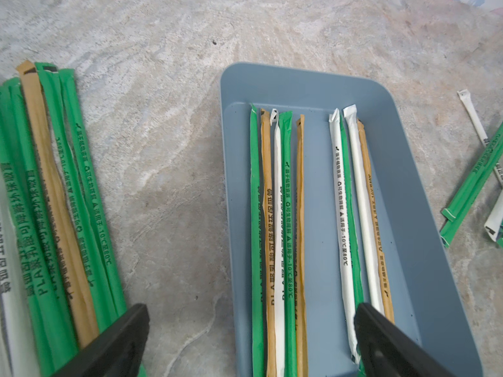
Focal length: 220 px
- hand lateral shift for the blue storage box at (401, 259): right 5.7 inches
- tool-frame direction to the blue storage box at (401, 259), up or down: down
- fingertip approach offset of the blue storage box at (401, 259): 3.9 inches
